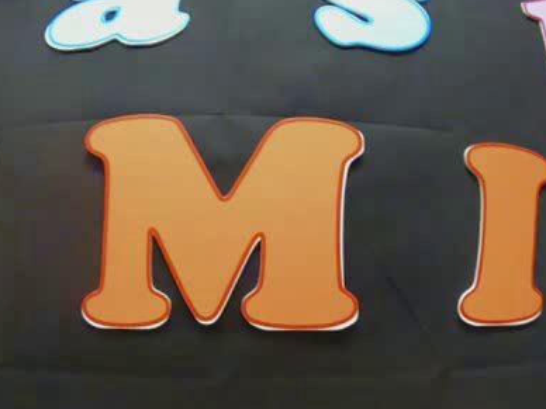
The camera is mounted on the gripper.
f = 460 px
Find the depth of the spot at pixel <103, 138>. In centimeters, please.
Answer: The camera is 60.2 cm from the spot at pixel <103, 138>.
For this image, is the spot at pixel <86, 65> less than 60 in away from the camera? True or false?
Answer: True.
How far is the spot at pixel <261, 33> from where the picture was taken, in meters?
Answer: Depth: 0.637 m.
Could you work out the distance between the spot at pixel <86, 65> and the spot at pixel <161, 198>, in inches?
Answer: roughly 10.9 in
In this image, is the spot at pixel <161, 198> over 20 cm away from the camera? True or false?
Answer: True.
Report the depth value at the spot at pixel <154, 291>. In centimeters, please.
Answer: I'd estimate 58.8 cm.
